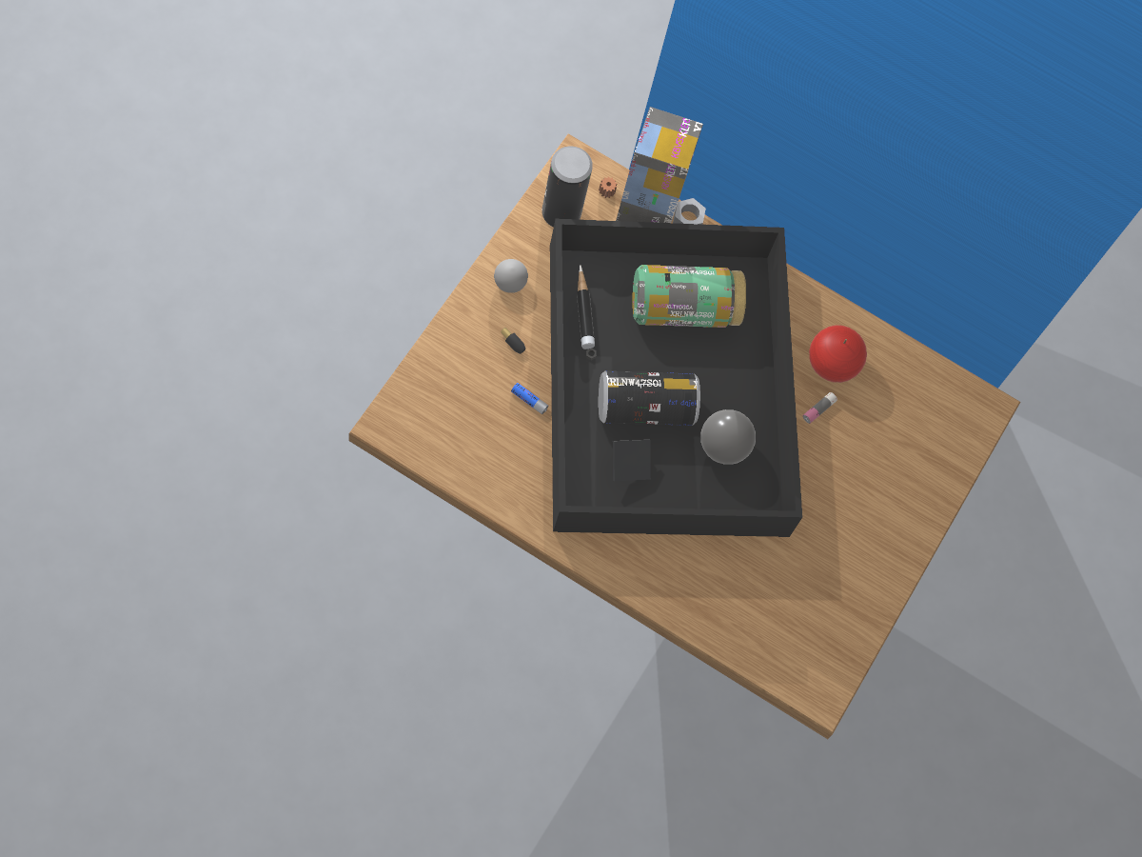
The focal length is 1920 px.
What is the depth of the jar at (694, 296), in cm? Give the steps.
Real span ~ 14.5 cm
Endpoints: (632, 294), (745, 298)
Span in the image = sqrt((745 - 632)**2 + (298 - 294)**2) = 113 px
Depth = focal length * real span / span in the image = 1920 * 14.5 / 113 = 246.4 cm
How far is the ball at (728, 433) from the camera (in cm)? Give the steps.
Real span ~ 6.8 cm
Endpoints: (728, 409), (728, 464)
Span in the image = 464 - 409 = 55 px
Depth = focal length * real span / span in the image = 1920 * 6.8 / 55 = 237.4 cm
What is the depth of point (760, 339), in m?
2.517
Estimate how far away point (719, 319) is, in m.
2.466
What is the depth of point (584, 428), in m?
2.443
